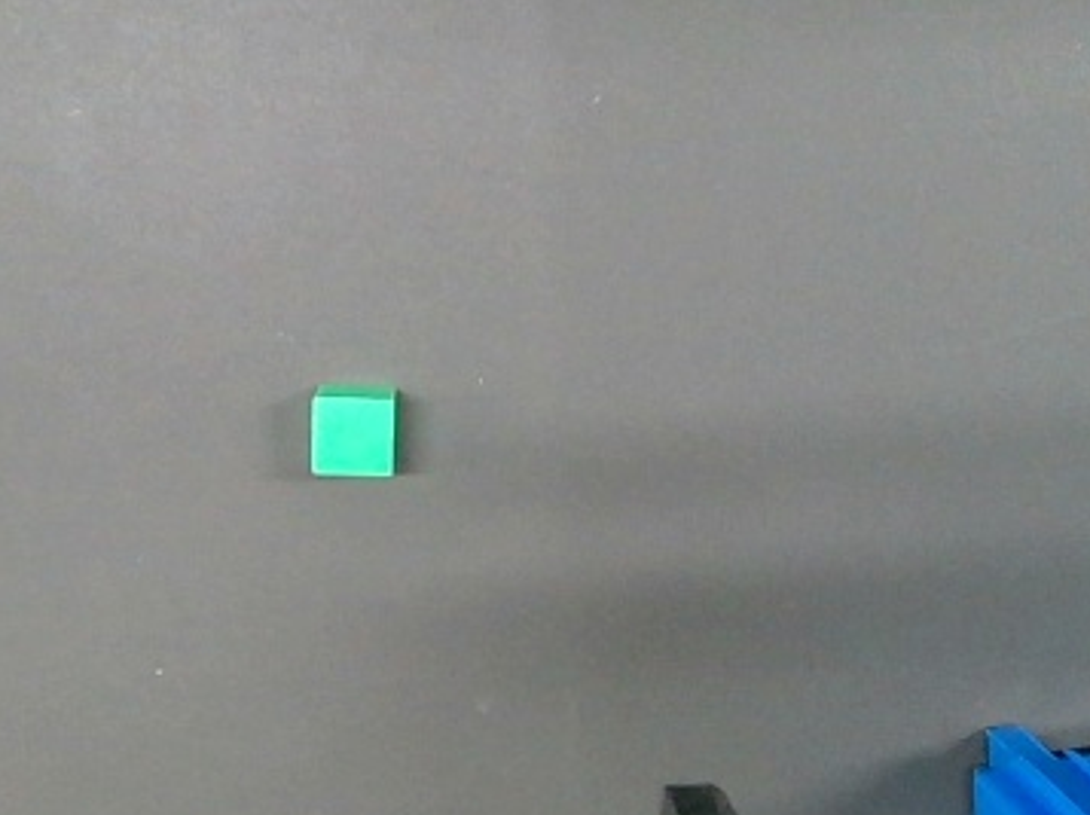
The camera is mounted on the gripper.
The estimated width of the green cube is 42 mm.
